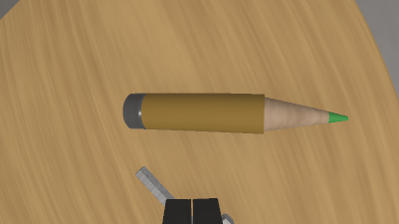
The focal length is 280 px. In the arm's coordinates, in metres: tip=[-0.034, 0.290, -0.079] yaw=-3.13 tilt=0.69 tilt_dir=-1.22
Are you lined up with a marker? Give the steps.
Marker: pixel (219, 113)
Spot straight below the gripper: (197, 202)
Gap right in the image: about 0.011 m
Gap up in the image: about 0.039 m
Image right, in the arm's axes = (cos(yaw), sin(yaw)) = (cos(-3.13), sin(-3.13)) = (-1.000, -0.012)
Image up, in the arm's axes = (-sin(yaw), cos(yaw)) = (0.012, -1.000)
Move = gap right * image right + gap up * image up = 0.011 * (-1.000, -0.012) + 0.039 * (0.012, -1.000) = (-0.011, -0.039) m
Target = tip + move = (-0.034, 0.290) + (-0.011, -0.039) = (-0.045, 0.251) m
Length of the move = sqrt((-0.011)^2 + (-0.039)^2) = 0.041 m
Lined up (within 0.02 m)? 0.041 >= 0.02, so no
